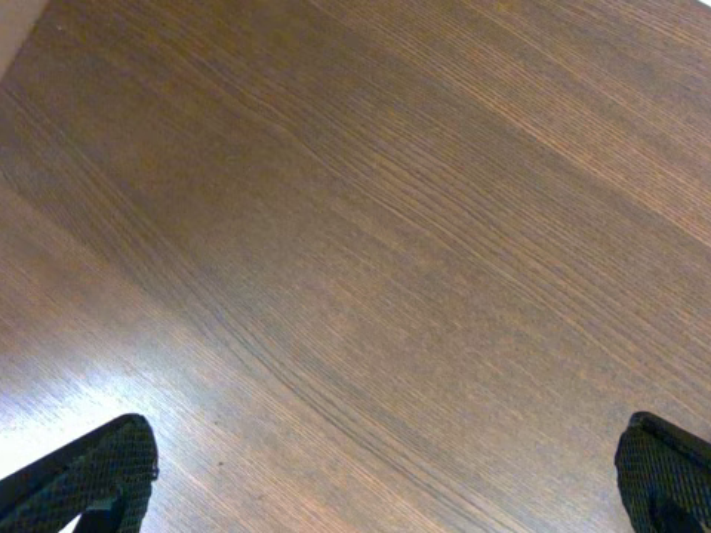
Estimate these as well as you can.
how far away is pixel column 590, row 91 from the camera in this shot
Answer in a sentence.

It's roughly 34.8 centimetres from the lens.

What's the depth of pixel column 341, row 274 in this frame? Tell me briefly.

Around 38.2 centimetres.

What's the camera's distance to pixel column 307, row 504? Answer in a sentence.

I'd estimate 37.7 centimetres.

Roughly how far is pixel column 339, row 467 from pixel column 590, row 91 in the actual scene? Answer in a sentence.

I'd say 34.5 centimetres.

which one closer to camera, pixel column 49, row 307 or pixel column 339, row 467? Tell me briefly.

Pixel column 339, row 467, it seems.

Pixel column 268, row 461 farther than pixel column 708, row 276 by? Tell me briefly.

Around 6.4 centimetres, I think.

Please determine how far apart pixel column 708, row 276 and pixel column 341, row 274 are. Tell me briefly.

Approximately 27.0 centimetres.

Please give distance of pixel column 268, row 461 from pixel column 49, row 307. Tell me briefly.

Roughly 23.5 centimetres in a straight line.

